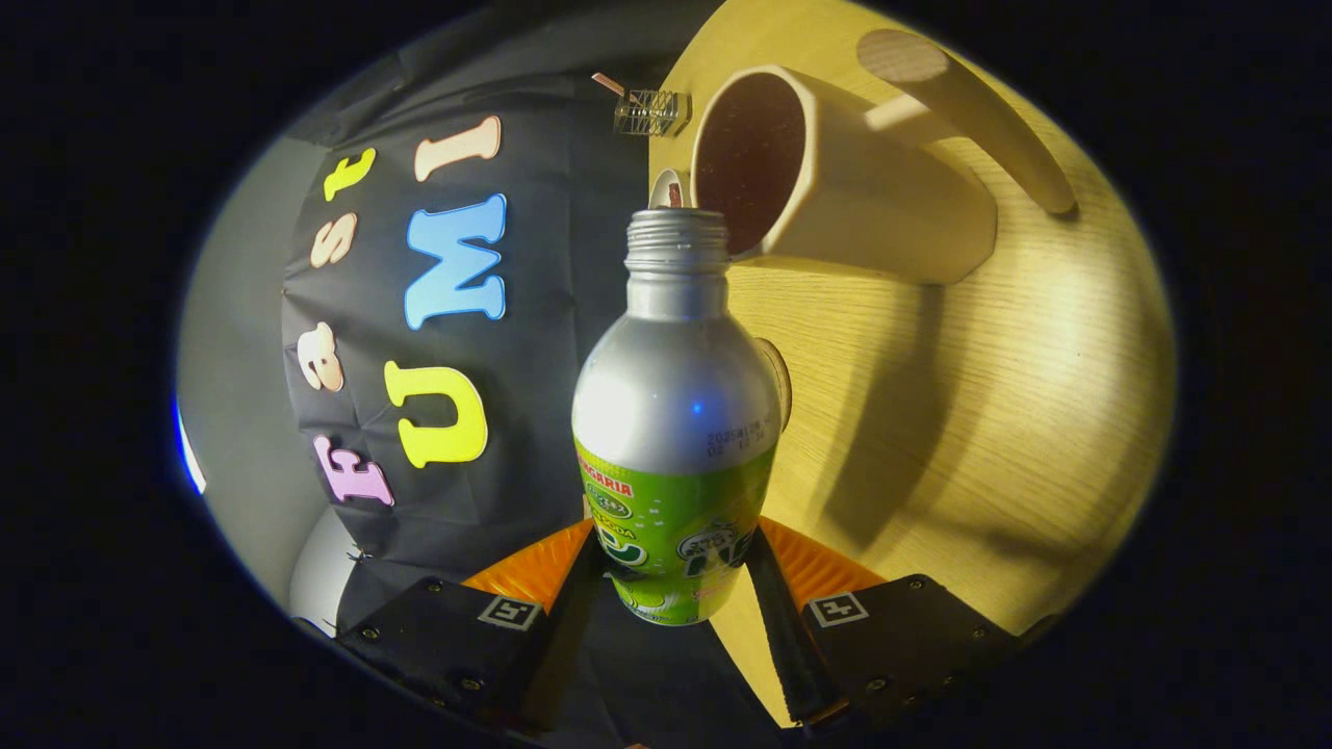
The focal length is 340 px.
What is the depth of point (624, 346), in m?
0.084
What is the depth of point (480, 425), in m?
0.727
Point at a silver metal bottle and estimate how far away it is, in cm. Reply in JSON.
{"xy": [676, 395], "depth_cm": 7.8}
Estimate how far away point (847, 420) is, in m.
0.195
